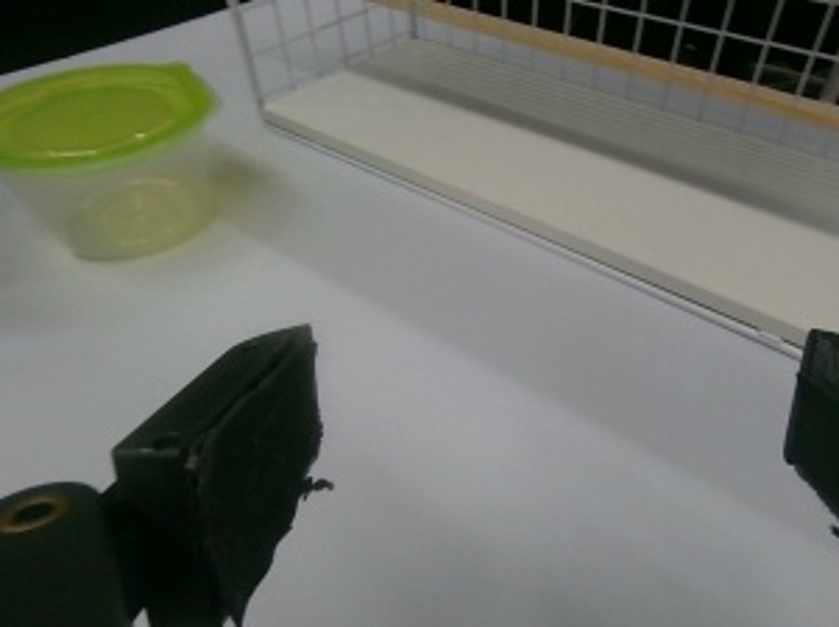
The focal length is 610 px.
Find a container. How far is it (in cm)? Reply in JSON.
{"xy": [87, 137], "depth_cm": 26.7}
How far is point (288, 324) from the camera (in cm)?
27.0
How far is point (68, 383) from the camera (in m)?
0.24
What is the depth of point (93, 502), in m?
0.06
